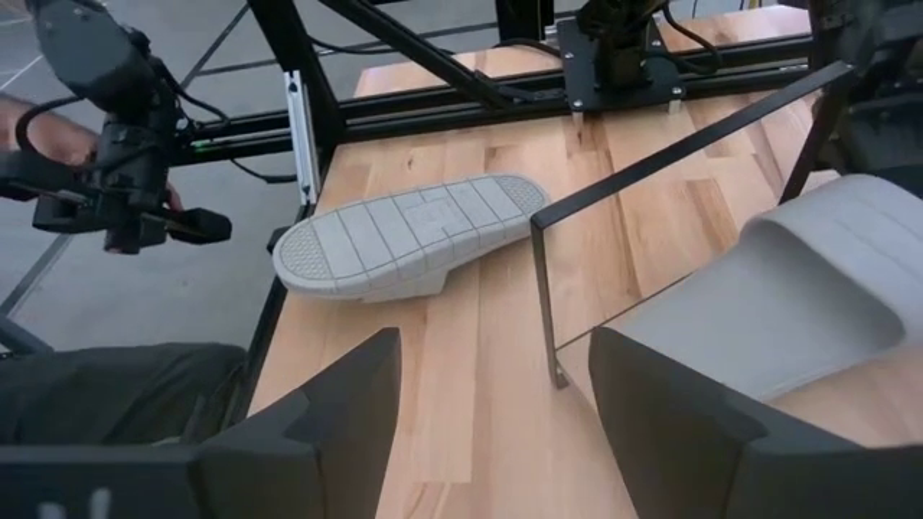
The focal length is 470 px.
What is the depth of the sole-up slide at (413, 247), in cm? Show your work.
Physical span ≈ 9.5 cm
Edge pixels: (402, 193), (424, 295)
Apparent span = √((424 - 402)² + (295 - 193)²) = 104 px
Distance = focal length · physical span / apparent span = 470 · 9.5 / 104 = 42.9 cm
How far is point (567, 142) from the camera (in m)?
0.529
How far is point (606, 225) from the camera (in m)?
0.443
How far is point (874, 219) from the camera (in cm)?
26.4
